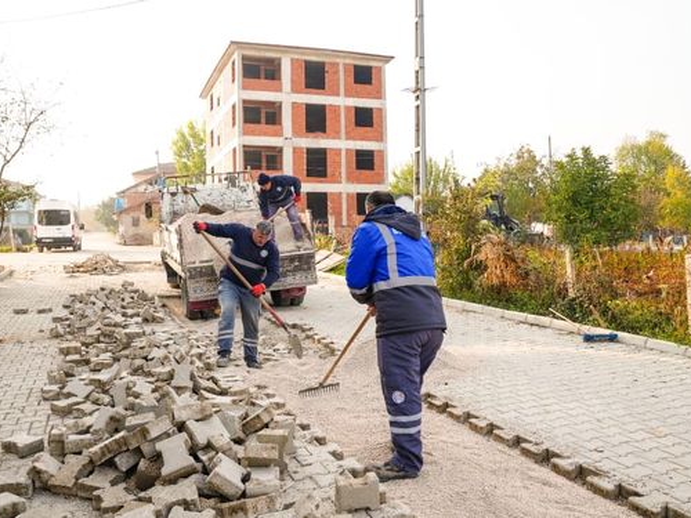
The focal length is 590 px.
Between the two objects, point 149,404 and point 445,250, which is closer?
point 149,404

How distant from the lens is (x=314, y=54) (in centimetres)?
3375

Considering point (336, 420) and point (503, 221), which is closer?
point (336, 420)

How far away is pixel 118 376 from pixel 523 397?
12.6 feet

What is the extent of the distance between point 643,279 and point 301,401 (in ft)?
19.7

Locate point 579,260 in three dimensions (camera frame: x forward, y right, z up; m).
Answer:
(9.34, 3.68, -0.02)

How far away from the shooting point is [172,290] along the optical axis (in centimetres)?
1405

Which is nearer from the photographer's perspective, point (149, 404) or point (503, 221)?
point (149, 404)

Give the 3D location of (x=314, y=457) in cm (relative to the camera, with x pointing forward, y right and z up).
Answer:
(392, -21, -133)

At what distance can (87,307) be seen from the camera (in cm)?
1011

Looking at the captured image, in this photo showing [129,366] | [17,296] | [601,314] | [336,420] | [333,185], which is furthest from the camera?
[333,185]

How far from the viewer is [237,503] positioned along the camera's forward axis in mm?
3120

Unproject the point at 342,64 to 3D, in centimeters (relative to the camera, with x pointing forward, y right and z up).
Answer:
(3457, -21, 1144)

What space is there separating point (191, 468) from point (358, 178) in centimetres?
3193

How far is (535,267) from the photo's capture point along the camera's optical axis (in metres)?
9.87

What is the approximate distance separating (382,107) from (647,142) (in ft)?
107

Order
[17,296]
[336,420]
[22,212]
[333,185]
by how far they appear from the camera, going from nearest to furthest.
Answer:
[336,420] → [17,296] → [333,185] → [22,212]

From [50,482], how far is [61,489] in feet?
0.26

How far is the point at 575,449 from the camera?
164 inches

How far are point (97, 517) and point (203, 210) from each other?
25.5ft

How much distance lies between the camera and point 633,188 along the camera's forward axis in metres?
9.16

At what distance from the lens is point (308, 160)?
112 feet

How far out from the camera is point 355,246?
4007 mm
